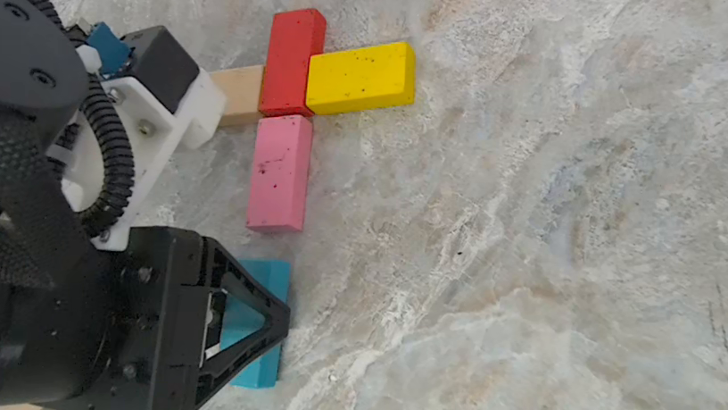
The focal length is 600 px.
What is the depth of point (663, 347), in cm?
26.2
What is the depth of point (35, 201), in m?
0.17
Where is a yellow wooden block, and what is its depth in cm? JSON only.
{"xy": [362, 78], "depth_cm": 33.8}
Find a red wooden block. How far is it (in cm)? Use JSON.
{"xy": [293, 60], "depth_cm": 35.7}
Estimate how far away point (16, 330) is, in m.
0.19
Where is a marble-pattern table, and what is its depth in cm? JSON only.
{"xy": [645, 276], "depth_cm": 27.3}
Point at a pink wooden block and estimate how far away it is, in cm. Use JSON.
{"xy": [279, 173], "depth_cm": 33.5}
